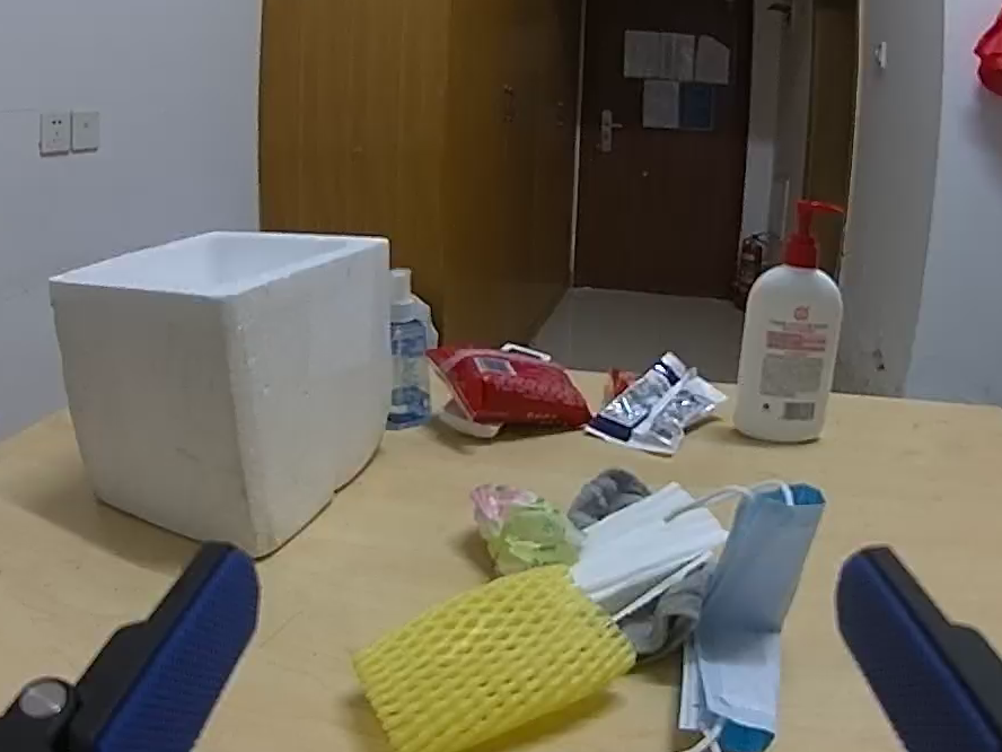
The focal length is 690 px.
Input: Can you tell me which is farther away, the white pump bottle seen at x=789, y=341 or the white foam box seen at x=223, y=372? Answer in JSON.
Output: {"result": "white pump bottle"}
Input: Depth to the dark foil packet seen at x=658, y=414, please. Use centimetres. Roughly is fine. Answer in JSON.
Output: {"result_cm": 56}
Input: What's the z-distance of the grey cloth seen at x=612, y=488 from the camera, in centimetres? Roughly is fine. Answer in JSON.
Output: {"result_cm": 43}
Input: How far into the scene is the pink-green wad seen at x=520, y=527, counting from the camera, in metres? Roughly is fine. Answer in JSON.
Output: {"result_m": 0.36}
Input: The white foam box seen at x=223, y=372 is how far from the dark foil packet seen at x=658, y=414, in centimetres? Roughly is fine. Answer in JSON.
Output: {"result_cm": 35}
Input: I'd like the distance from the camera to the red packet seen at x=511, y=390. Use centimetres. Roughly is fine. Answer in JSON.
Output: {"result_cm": 53}
